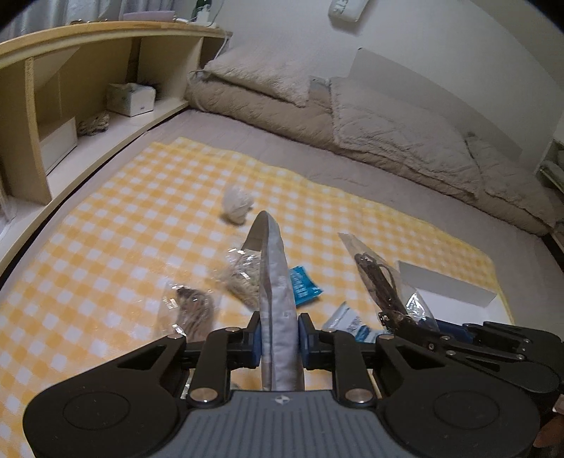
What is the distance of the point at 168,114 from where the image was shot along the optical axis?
672 mm

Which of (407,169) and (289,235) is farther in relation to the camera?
(407,169)

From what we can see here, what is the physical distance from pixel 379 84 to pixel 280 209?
0.962m

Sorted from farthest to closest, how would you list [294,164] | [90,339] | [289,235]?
[294,164]
[289,235]
[90,339]

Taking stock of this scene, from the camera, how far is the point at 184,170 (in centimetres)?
51.3

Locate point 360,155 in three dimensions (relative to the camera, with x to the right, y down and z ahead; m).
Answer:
(0.278, -0.358, 0.847)

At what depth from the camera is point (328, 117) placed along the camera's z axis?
0.838 meters

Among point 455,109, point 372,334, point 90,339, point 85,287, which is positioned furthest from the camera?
point 455,109

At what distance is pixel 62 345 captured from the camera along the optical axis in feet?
0.684

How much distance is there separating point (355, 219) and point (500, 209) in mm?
940

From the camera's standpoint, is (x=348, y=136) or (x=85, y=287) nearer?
(x=85, y=287)

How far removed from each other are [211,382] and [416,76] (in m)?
1.394

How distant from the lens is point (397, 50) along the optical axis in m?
0.836

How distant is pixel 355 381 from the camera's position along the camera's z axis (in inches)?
2.63

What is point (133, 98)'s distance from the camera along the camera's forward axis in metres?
0.556

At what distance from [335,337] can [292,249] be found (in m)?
0.363

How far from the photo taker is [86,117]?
539 mm

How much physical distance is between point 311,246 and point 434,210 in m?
0.540

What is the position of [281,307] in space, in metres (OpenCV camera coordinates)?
(0.000, 0.026, 0.136)

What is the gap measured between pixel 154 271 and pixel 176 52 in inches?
32.56

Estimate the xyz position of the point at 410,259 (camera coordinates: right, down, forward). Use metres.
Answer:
(0.286, 0.004, 0.534)

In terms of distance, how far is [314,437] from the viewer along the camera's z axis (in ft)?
0.154

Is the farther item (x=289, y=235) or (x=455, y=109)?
(x=455, y=109)
